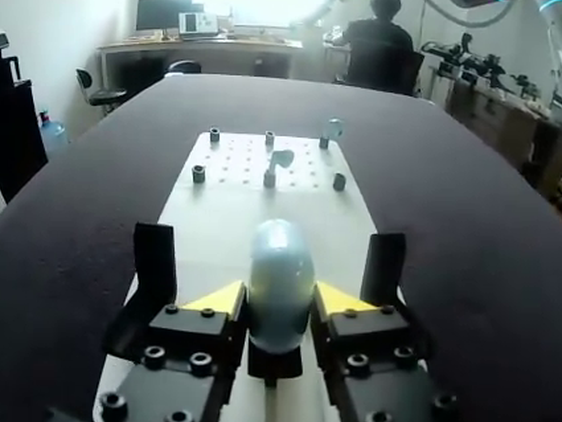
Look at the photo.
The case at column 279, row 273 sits 84 mm from the camera.
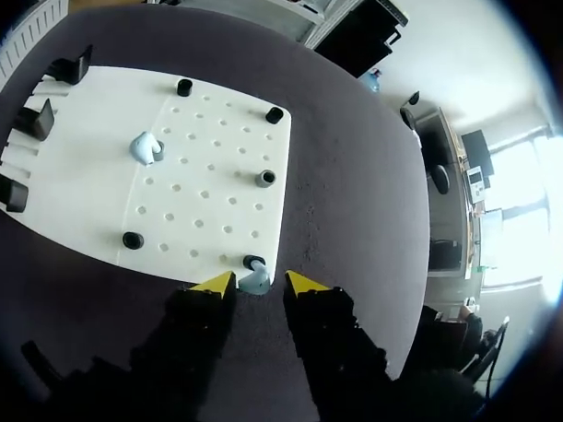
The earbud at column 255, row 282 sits 99 mm from the camera.
